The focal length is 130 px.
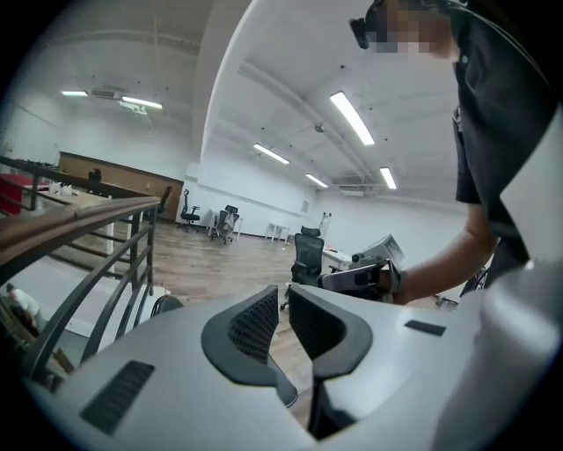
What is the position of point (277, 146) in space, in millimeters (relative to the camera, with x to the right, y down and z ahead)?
(-124, -2432, 3987)

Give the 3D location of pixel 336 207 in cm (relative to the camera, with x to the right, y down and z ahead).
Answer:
(259.7, -65.5, 596.7)

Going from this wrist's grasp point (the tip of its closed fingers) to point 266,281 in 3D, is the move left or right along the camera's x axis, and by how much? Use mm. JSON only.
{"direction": "left", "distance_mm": 256}

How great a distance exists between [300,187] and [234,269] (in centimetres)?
513.3

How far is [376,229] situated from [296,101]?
489.2 centimetres

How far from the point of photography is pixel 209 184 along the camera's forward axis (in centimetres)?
417.1

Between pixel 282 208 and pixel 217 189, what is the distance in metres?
2.90

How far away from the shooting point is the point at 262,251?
153.46 inches

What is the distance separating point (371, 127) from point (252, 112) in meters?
2.91

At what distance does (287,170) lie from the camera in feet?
18.57

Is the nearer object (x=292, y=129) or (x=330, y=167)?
(x=292, y=129)

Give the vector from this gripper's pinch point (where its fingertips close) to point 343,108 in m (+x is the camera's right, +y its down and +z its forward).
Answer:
(0.862, -1.631, 1.315)

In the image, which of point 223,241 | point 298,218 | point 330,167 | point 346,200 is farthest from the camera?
point 298,218

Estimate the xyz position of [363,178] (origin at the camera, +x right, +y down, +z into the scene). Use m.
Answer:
(3.122, -1.629, 4.435)

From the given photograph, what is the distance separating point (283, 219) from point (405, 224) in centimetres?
498.5

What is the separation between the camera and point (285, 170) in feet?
18.59

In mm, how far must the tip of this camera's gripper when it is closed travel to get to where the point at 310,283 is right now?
1520

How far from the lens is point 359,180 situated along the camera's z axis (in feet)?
15.70

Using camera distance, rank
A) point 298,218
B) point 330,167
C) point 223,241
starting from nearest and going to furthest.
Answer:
point 223,241, point 330,167, point 298,218

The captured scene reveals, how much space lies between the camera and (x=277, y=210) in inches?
234.37

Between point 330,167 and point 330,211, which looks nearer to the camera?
point 330,167

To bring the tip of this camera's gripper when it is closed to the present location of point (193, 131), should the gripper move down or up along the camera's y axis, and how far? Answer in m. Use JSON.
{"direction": "up", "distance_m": 1.622}

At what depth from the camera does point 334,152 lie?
12.223 ft

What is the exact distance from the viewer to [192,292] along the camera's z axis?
1.28 metres

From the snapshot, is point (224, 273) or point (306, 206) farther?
point (306, 206)

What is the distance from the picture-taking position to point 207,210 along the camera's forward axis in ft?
14.21

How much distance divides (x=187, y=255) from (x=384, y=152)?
5.41m
